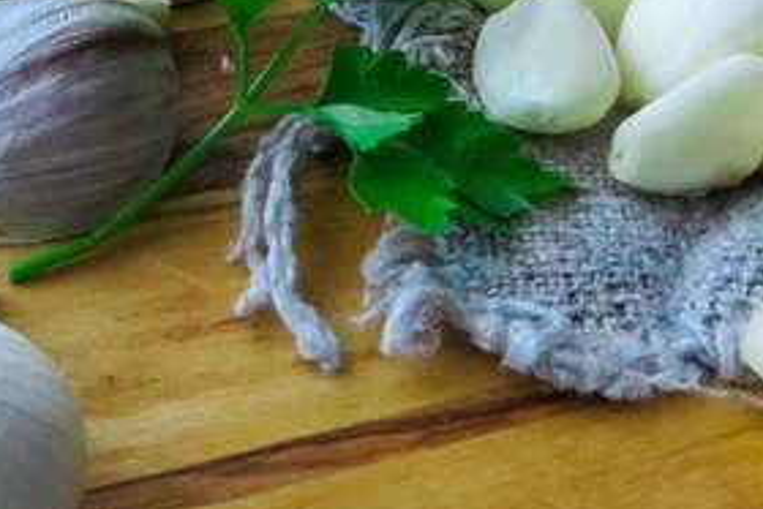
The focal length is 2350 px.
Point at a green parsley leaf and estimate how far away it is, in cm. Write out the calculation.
Position in the image: (450, 172)
Opposite edges: (350, 172), (568, 178)
Apparent span = √((568 − 350)² + (178 − 172)²) = 218 px
Actual span ≈ 2.4 cm
Distance from the camera = focal length × actual span ÷ apparent span = 2350 × 2.4 ÷ 218 = 25.9 cm
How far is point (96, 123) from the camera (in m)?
0.254
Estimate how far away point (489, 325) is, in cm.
24.5
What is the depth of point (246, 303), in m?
0.250
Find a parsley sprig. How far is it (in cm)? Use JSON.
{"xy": [358, 85], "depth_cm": 25.4}
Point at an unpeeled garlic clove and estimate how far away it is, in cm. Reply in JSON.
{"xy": [25, 118], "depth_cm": 25.2}
